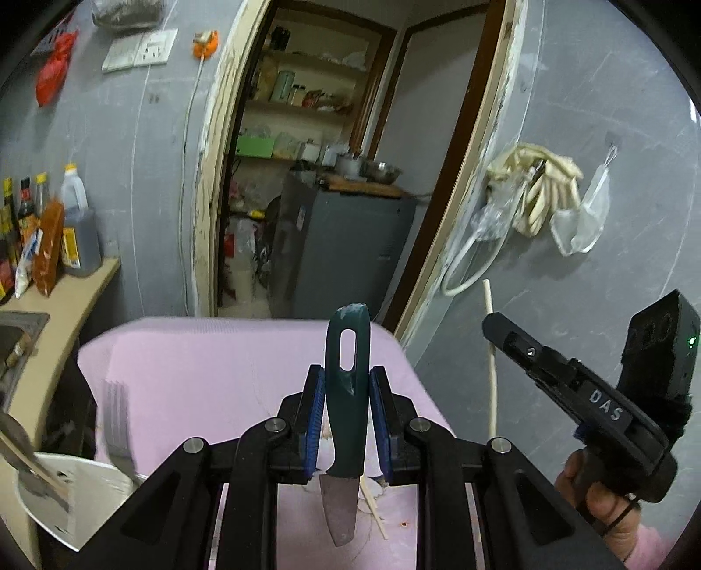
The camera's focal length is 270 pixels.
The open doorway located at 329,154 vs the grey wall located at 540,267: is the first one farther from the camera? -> Yes.
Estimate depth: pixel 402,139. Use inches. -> The camera is 49.7 inches from pixel 402,139.
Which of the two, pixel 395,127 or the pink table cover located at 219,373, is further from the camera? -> Pixel 395,127 is the farther one.
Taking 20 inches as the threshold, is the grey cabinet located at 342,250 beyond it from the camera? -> Yes.
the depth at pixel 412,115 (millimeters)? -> It's 1157 millimeters away.
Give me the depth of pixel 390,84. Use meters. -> Close to 1.305 meters.
